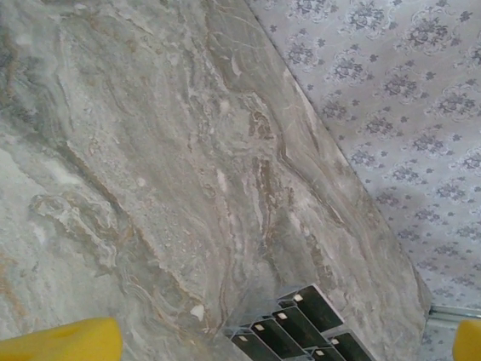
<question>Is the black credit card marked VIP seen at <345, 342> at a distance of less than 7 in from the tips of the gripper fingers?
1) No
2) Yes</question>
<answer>1</answer>
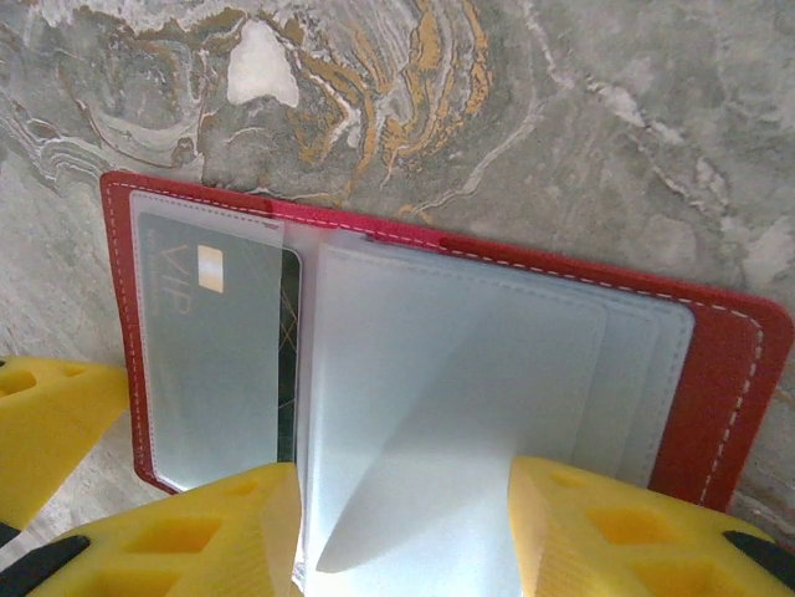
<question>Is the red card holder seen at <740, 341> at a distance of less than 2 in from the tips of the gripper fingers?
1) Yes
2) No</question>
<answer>2</answer>
